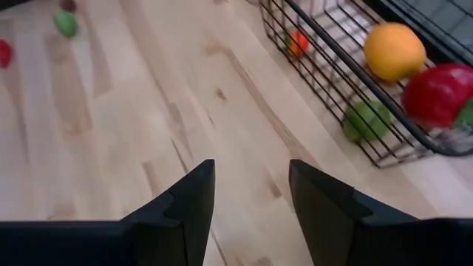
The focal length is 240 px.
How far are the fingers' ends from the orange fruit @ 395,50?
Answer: 267mm
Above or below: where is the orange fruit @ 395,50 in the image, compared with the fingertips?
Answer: above
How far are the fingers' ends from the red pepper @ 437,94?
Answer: 240mm
